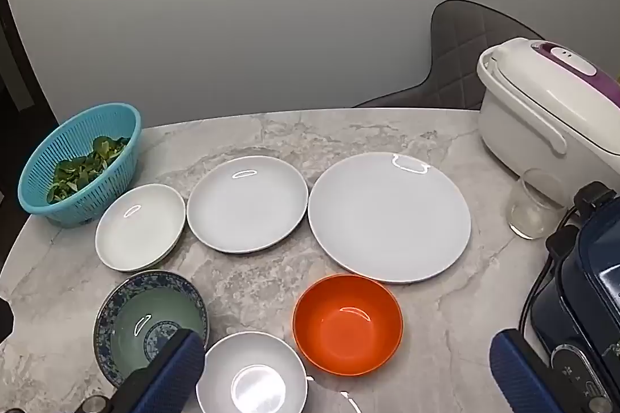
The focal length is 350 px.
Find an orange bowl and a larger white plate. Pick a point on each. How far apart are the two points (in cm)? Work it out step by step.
Orange bowl: at (346, 321), depth ≈ 39.6 cm
Larger white plate: at (387, 216), depth ≈ 49.8 cm
Gap in the image plane ≈ 13.9 cm
Depth gap = 49.8 - 39.6 = 10.2 cm
Straight-line distance = √(gap in the image plane² + depth gap²) = √(13.9² + 10.2²) = 17.2 cm
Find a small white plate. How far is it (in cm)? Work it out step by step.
Location: (248, 203)
Edge pixels: (192, 231), (302, 176)
Apparent size = √((302 - 192)² + (231 - 176)²) = 123 px
Actual size ≈ 18.2 cm
Depth = focal length × actual size / apparent size = 350 × 18.2 / 123 = 51.8 cm
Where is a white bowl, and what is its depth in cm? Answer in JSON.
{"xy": [251, 388], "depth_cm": 35.3}
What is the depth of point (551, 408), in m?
0.069
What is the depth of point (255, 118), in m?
0.619
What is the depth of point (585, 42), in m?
0.895
